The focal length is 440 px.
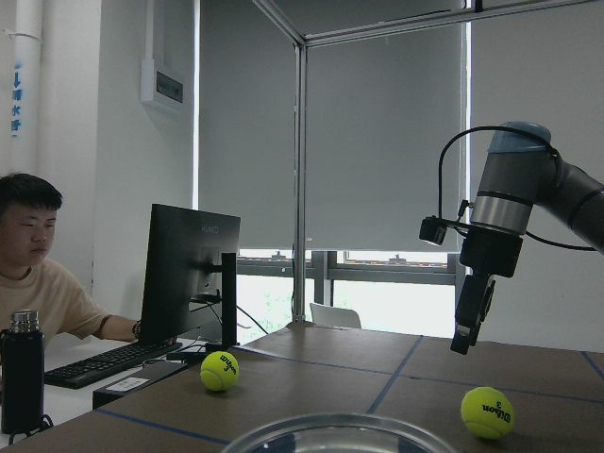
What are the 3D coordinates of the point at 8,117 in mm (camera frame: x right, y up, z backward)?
(-1470, 556, -2186)

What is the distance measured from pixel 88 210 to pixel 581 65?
2525mm

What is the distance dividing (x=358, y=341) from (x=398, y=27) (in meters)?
0.93

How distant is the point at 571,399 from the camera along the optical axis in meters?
0.77

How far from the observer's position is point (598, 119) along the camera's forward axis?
2103 mm

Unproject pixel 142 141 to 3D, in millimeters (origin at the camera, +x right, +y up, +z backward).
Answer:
(-898, 493, -2474)

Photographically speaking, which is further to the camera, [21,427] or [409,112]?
[409,112]

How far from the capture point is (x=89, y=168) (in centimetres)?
216.6

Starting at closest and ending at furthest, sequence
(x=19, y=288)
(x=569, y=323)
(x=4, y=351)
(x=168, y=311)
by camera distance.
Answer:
(x=4, y=351) → (x=168, y=311) → (x=19, y=288) → (x=569, y=323)

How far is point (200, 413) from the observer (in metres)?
0.69

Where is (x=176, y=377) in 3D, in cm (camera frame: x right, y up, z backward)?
(-24.4, -29.0, -85.5)

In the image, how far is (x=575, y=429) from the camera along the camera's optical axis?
0.65 m

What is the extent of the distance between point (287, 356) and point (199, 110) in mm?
2372

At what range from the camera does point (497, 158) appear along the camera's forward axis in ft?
2.01

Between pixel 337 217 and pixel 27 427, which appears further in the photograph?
pixel 337 217

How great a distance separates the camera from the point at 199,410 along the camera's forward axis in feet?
2.29

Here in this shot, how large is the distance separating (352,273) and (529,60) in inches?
60.20

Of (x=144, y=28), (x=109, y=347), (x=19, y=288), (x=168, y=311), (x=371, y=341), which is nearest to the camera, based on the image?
(x=168, y=311)

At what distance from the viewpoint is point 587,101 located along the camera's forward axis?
2.12 meters

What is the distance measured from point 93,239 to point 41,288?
812 mm

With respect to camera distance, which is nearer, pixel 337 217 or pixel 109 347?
pixel 109 347

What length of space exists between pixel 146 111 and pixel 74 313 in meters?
1.40

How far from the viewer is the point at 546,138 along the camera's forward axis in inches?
23.48
